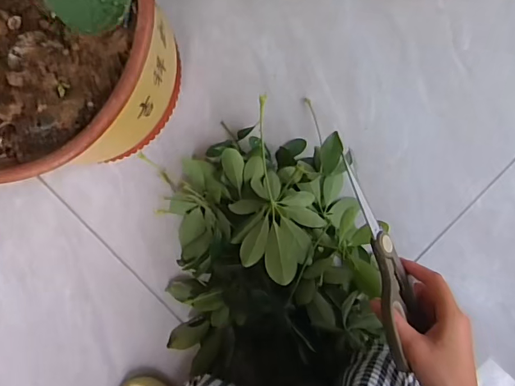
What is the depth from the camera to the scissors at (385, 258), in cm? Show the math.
Edge pixels: (349, 150), (403, 371)
Physical size parallel to the image plane ≈ 22.9 cm
Apparent size = √((403 − 349)² + (371 − 150)²) = 228 px
Focal length ≈ 450 px
Depth = focal length × physical size ÷ apparent size = 450 × 22.9 ÷ 228 = 45.2 cm
